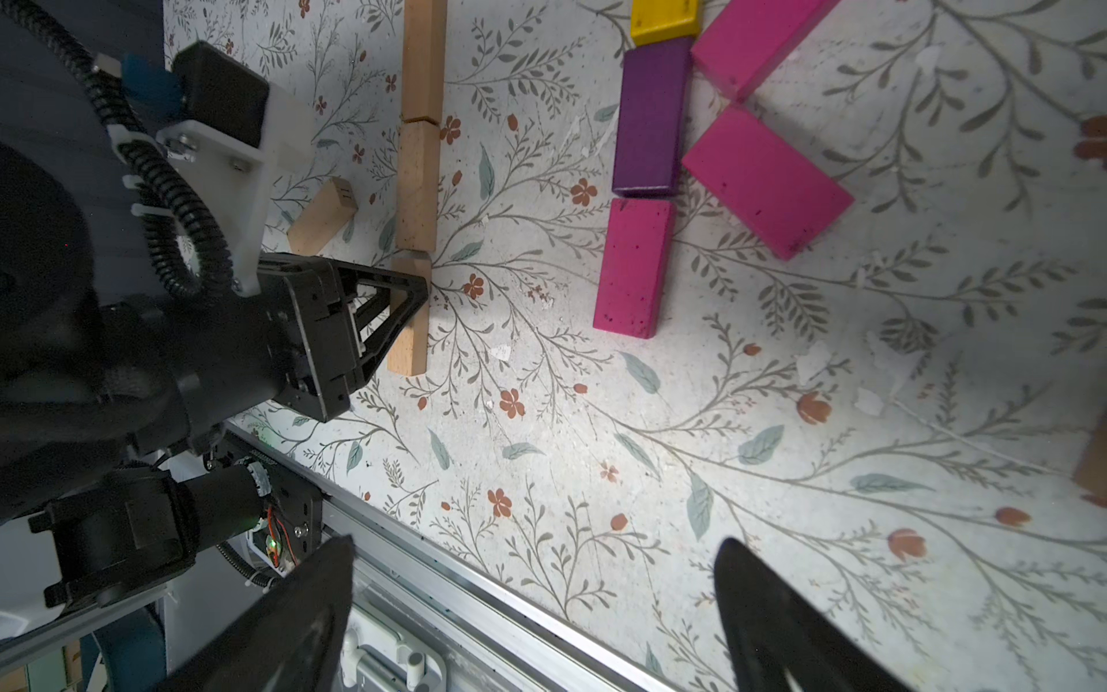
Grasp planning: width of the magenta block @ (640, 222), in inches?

1.2 inches

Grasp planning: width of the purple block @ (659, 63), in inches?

1.1 inches

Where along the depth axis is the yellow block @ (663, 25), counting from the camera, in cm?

17.2 centimeters

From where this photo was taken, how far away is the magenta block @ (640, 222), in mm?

182 millimeters

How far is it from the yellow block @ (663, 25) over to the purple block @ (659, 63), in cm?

1.5 centimeters

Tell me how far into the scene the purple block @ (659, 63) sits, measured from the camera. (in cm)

17.3 centimeters

